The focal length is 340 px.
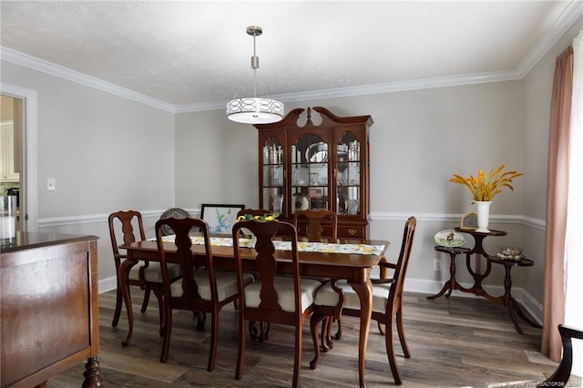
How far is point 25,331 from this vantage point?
1162mm

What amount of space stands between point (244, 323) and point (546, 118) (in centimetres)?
302

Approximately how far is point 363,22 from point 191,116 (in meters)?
3.17

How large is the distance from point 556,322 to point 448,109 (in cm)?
238

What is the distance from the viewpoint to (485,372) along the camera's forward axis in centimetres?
221

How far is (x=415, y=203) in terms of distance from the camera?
4.00 m

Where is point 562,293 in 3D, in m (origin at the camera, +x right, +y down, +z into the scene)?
(1.84, 0.68, 2.32)

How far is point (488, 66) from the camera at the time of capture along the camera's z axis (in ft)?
11.3

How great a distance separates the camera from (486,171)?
375 centimetres

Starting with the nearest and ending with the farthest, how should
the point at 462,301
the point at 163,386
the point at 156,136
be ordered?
the point at 163,386
the point at 462,301
the point at 156,136

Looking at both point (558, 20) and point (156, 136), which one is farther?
point (156, 136)

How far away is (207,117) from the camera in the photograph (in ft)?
16.1

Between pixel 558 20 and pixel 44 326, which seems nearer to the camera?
pixel 44 326

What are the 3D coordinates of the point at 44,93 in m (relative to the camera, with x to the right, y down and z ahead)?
(-2.42, -0.99, 3.36)

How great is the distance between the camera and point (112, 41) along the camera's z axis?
2.82m

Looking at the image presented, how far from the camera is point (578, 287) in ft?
7.03

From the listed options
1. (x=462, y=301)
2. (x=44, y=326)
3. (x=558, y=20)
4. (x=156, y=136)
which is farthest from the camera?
(x=156, y=136)

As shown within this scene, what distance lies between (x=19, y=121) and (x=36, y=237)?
2.55m

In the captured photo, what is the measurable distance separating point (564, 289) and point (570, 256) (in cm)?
26

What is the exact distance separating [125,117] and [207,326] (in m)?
2.81

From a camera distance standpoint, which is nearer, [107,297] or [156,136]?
[107,297]

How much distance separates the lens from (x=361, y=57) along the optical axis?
3211mm

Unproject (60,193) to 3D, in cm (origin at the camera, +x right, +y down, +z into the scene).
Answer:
(-237, 0, 352)
